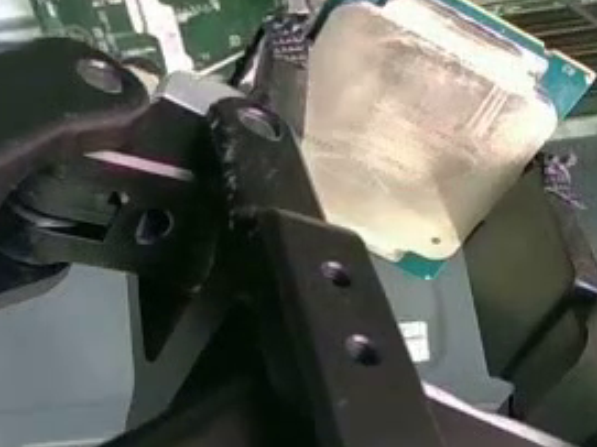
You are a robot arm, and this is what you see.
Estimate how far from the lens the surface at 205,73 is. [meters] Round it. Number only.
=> 0.33
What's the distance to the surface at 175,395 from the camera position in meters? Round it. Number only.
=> 0.10
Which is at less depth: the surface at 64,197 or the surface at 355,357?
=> surface at 355,357
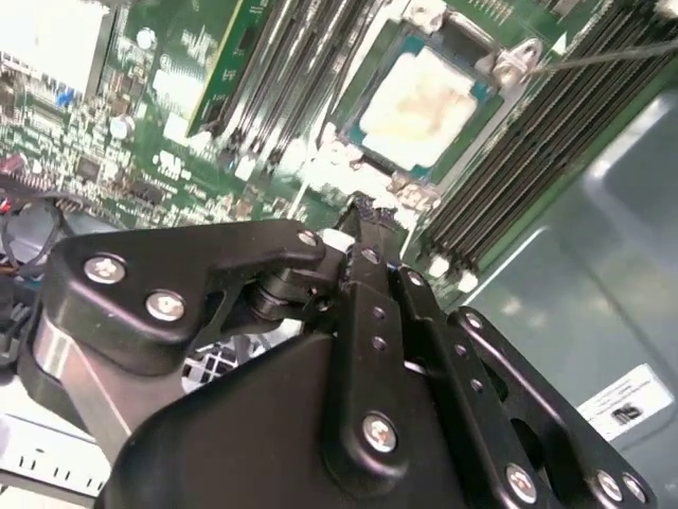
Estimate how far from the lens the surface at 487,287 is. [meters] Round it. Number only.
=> 0.24
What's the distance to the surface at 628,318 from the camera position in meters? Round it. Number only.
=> 0.16
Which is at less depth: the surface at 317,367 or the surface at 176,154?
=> surface at 317,367
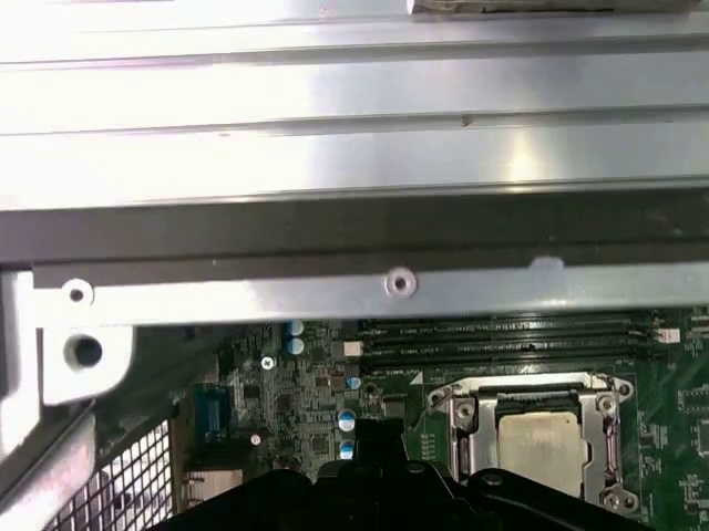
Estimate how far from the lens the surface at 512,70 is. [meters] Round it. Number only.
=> 0.25
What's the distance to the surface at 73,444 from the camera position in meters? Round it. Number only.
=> 0.08
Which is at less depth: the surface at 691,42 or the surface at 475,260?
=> surface at 475,260
